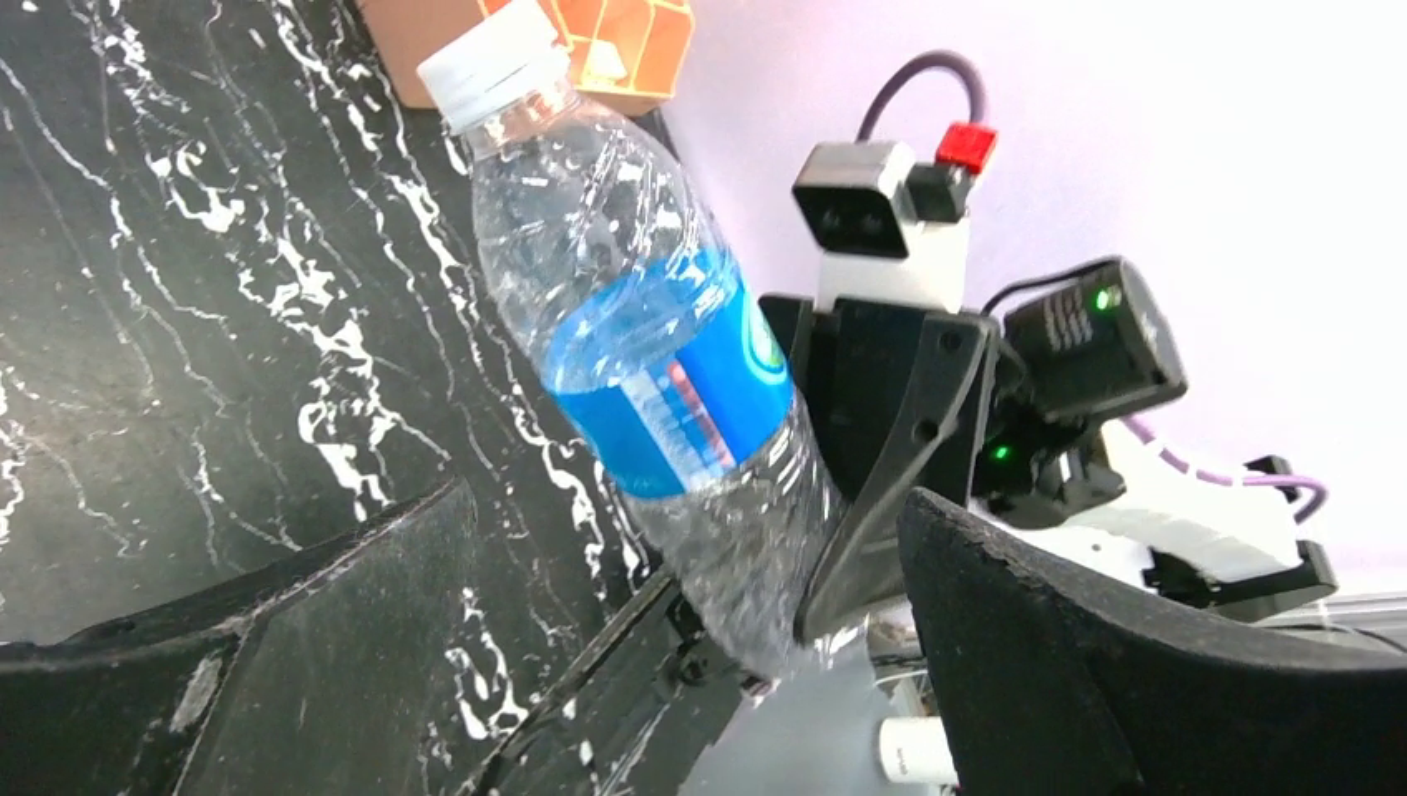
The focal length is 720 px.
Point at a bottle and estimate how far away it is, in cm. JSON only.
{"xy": [628, 305], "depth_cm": 16.8}
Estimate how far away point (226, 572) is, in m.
0.308
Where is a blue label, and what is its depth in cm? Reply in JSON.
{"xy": [691, 413], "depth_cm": 17.9}
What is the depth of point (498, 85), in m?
0.153
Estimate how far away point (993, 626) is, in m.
0.098
